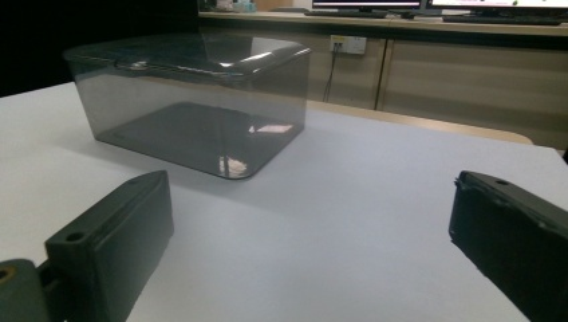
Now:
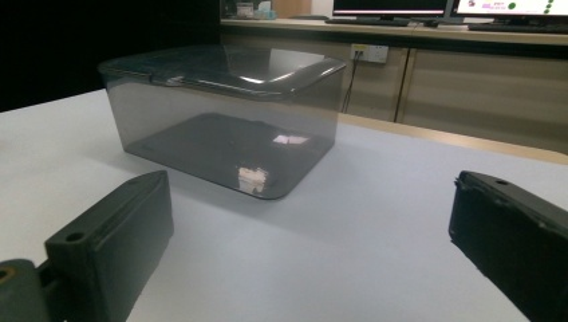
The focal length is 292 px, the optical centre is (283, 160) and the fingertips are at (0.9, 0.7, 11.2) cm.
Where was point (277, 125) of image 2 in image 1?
[242, 107]
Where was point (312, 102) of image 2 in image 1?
[278, 85]
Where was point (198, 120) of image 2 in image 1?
[171, 109]
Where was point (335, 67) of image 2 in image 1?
[302, 51]
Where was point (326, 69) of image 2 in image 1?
[292, 53]
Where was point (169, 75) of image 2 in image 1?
[134, 60]
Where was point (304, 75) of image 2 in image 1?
[269, 58]
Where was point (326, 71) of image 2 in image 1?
[292, 55]
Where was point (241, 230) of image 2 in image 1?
[212, 209]
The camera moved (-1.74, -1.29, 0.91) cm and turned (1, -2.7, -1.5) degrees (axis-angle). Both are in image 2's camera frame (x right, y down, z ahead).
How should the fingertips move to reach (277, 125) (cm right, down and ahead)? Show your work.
Match in image 1: (242, 107)
Lens distortion: small
With the camera's turn undone = (242, 107) rotated by (-1, 2.7, 1.5) degrees = (257, 112)
Disparity in x = 257 - 277 = -20 px
Pixels from centre = 257 - 283 = -26 px
Depth = (focal length * move right - pixels from centre * move ahead) / disparity = (292 * (-1.74) - (-26) * 0.91) / (-20) = (-508.08 - (-23.66)) / (-20) = -484.42 / (-20) = 24.2 cm
Right of the camera = (x - centre x) * depth / focal length = (277 - 283) * 24.2 / 292 = -0.5 cm
Down from the camera = (y - centre y) * depth / focal length = (125 - 160) * 24.2 / 292 = -2.9 cm
From the fingertips = (right, down, depth) - fingertips = (-0.5, -2.9, 24.2) - (0.9, 0.7, 11.2) = (-1.4, -3.6, 13.0) cm
Between the fingers? no
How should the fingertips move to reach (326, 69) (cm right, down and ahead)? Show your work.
Match in image 1: (292, 53)
Lens distortion: small
With the camera's turn undone = (292, 53) rotated by (-1, 2.7, 1.5) degrees = (308, 59)
Disparity in x = 308 - 326 = -18 px
Pixels from centre = 308 - 283 = 25 px
Depth = (focal length * move right - pixels from centre * move ahead) / disparity = (292 * (-1.74) - 25 * 0.91) / (-18) = (-508.08 - 22.75) / (-18) = -530.83 / (-18) = 29.5 cm
Right of the camera = (x - centre x) * depth / focal length = (326 - 283) * 29.5 / 292 = 4.3 cm
Down from the camera = (y - centre y) * depth / focal length = (69 - 160) * 29.5 / 292 = -9.2 cm
From the fingertips = (right, down, depth) - fingertips = (4.3, -9.2, 29.5) - (0.9, 0.7, 11.2) = (3.4, -9.9, 18.3) cm
Between the fingers? no
